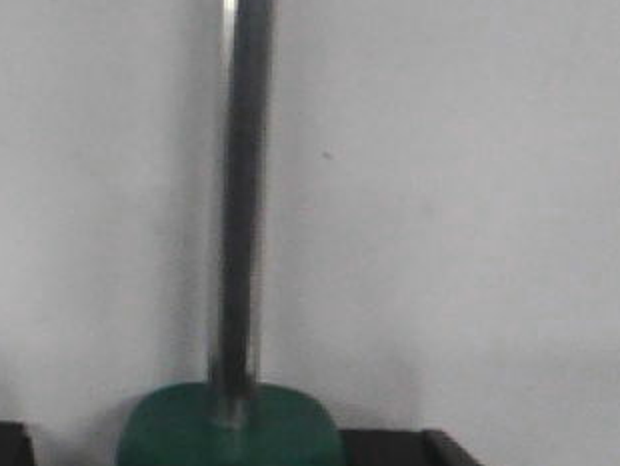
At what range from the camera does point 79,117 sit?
110mm

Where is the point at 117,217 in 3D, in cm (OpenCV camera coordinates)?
(-2.2, -0.2, 11.4)

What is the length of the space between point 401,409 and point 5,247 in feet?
0.18

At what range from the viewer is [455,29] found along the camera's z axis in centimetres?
11.6

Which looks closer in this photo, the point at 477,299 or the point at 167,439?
the point at 167,439

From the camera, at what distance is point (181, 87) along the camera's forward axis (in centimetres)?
11.1

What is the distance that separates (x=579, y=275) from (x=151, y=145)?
55 mm

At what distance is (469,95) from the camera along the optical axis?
11.8 centimetres

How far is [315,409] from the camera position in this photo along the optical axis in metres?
0.11

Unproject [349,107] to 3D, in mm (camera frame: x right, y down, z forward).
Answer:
(4, -14, 116)

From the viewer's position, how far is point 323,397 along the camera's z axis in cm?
12.6

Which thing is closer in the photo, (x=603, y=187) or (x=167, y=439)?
(x=167, y=439)

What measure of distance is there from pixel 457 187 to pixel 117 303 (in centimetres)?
4.3

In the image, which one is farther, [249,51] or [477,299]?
[477,299]

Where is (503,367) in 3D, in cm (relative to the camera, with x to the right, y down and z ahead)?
(2.4, 1.7, 12.9)

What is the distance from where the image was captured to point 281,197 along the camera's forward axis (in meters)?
0.12

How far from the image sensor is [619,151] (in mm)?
124

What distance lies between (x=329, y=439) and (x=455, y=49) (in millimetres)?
46

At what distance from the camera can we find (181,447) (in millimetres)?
101

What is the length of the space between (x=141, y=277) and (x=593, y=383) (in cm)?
6.0

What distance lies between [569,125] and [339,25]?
0.03 m
